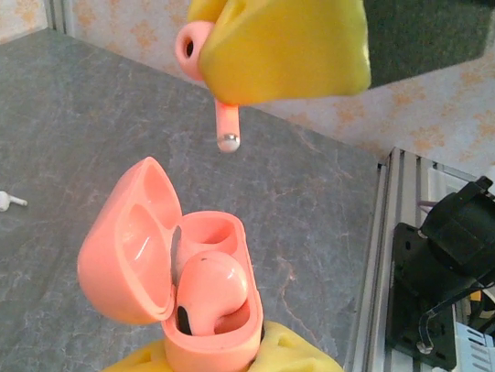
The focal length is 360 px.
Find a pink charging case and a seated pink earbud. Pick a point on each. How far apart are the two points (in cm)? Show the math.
Pink charging case: at (211, 330), depth: about 7.4 cm
Seated pink earbud: at (211, 286), depth: about 7.3 cm
Difference across the image: about 0.9 cm
Depth difference = 7.4 - 7.3 = 0.1 cm
Total distance = sqrt(difference across the image^2 + depth difference^2) = sqrt(0.9^2 + 0.1^2) = 0.9 cm
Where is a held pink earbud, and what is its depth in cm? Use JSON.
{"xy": [226, 119], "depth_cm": 8.9}
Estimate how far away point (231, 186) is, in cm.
49.9
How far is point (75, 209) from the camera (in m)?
0.42
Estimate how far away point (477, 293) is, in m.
0.44
